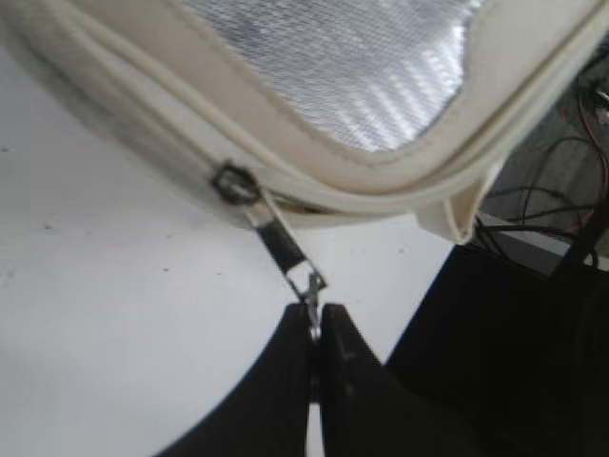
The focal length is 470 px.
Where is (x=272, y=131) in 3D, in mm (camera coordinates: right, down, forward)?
(-8, -19, 110)

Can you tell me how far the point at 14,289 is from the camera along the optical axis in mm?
208

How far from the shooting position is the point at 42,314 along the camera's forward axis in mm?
212

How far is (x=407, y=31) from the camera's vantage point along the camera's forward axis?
0.416ft

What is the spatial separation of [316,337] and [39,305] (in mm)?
164

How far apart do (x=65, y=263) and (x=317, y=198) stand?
6.05 inches

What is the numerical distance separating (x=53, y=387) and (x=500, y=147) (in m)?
0.21

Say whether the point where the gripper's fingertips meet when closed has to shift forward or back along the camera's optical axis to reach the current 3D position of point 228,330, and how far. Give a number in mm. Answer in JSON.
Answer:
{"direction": "forward", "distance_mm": 122}

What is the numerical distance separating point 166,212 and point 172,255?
0.070ft

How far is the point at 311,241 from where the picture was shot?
0.857 feet

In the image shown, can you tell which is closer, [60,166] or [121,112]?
[121,112]

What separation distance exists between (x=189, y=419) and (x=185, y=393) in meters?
0.01

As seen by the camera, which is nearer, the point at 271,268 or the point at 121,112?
the point at 121,112

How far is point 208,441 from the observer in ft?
0.21

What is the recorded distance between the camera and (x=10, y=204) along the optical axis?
20.7 centimetres

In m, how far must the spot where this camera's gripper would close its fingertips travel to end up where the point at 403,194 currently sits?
0.04

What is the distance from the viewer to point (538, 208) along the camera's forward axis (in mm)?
1344

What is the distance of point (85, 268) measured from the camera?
21.8cm

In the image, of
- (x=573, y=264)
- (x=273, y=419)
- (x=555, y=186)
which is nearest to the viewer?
(x=273, y=419)

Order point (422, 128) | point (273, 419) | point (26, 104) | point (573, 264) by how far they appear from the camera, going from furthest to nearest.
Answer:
point (573, 264) → point (26, 104) → point (422, 128) → point (273, 419)

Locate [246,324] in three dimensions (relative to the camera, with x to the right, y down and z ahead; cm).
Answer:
(-3.0, 5.8, 24.6)

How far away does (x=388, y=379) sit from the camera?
83mm

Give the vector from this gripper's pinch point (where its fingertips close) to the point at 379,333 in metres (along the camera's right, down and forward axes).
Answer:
(0.042, 0.039, 0.156)

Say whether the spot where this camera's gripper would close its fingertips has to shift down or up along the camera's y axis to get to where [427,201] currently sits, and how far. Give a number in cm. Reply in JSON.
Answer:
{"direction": "up", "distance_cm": 3.5}

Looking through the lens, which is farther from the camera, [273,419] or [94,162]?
[94,162]

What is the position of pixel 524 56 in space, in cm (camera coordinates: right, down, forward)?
(6.4, -4.6, 13.8)

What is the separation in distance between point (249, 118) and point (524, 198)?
1381 mm
